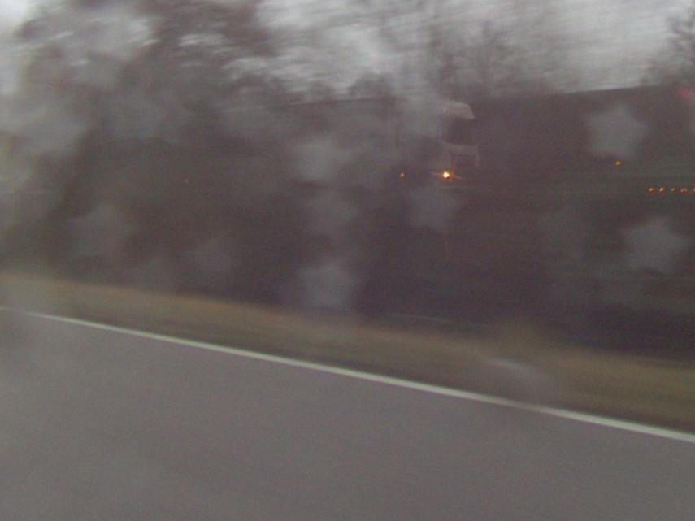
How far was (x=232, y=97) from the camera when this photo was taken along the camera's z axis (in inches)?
731

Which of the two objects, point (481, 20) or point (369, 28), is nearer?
point (481, 20)

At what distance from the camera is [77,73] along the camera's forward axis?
73.6ft

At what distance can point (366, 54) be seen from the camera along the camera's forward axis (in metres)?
18.2

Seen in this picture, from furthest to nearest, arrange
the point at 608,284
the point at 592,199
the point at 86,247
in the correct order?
the point at 86,247, the point at 592,199, the point at 608,284

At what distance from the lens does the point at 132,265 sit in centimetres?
1736

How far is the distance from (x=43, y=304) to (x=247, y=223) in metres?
4.22

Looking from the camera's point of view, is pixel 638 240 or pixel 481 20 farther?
pixel 481 20

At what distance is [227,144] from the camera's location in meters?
19.4

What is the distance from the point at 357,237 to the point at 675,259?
17.9ft

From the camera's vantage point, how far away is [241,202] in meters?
16.7

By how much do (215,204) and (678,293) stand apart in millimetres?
9527

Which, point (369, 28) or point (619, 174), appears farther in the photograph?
point (369, 28)

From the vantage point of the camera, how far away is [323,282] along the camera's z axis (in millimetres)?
14865

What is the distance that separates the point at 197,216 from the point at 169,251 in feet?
2.93

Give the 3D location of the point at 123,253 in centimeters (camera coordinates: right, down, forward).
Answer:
(-477, -17, 1765)

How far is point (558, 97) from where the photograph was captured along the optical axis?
12.6 metres

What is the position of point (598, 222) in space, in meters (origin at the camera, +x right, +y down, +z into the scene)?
(3.11, -0.46, 9.90)

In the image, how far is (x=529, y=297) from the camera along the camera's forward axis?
10621mm

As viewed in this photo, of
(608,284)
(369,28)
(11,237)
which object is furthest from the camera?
(11,237)

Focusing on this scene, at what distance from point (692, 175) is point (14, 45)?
925 inches

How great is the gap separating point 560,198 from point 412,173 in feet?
9.98

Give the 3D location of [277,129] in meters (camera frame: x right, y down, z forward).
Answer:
(-1.57, -2.91, 18.38)
